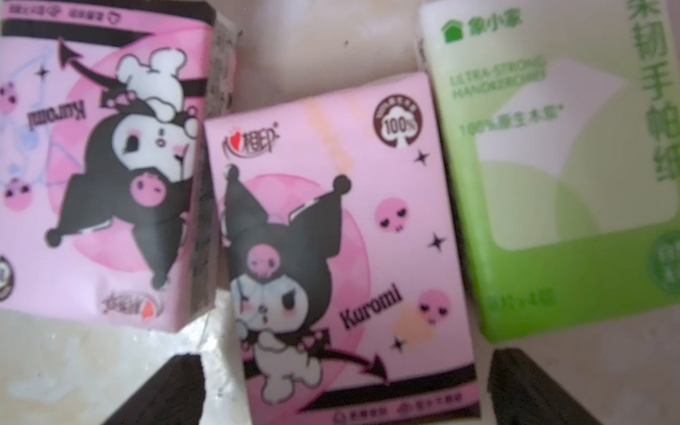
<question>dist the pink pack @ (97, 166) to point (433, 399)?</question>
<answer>0.090 m</answer>
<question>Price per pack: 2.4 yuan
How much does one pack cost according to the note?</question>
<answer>One pack costs 2.4 yuan.</answer>
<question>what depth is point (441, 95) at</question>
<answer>0.079 m</answer>
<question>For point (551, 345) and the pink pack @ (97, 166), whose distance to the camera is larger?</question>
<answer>point (551, 345)</answer>
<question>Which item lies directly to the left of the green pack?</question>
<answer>An upright pink pack with a cartoon character on it lies directly to the left of the green pack.</answer>
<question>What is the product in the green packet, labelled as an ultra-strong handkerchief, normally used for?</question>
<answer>Wiping hands, face or nose</answer>
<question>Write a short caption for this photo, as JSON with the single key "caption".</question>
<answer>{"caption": "Two pink cartoon packs and a green pack lying side by side on a pale surface"}</answer>
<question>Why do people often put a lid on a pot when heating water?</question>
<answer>A lid keeps heat in, so the water boils sooner.</answer>
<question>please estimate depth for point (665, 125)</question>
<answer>0.077 m</answer>
